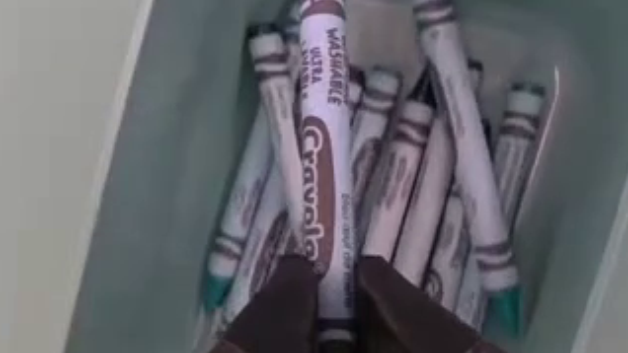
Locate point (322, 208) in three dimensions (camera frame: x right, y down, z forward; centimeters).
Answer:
(0.1, 0.5, 10.7)

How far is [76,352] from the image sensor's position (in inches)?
5.49

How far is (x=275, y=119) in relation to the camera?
6.61 inches

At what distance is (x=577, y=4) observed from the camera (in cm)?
15.6

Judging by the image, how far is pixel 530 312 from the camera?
0.559 feet

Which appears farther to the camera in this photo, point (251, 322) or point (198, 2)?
point (198, 2)

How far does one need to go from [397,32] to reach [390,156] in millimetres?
35

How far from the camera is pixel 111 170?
13.9 centimetres

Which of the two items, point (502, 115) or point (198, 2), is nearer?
point (198, 2)

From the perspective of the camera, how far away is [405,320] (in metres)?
0.081

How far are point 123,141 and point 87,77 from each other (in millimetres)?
56

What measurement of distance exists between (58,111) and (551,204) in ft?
0.469

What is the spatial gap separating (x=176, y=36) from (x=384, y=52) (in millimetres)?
59

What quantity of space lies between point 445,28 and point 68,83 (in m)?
0.109

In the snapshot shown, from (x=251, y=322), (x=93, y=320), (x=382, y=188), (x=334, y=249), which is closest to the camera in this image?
(x=251, y=322)

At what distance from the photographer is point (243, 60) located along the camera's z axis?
0.177 m

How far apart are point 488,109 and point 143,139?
92 millimetres

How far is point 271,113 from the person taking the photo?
17.0cm

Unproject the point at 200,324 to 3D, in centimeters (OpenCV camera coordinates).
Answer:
(-3.3, 4.2, 18.1)

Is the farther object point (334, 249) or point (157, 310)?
point (157, 310)

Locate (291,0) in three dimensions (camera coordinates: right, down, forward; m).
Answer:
(-0.007, -0.049, 0.178)

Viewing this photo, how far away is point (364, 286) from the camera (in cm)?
9.3

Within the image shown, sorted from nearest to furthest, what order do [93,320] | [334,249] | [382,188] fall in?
1. [334,249]
2. [93,320]
3. [382,188]
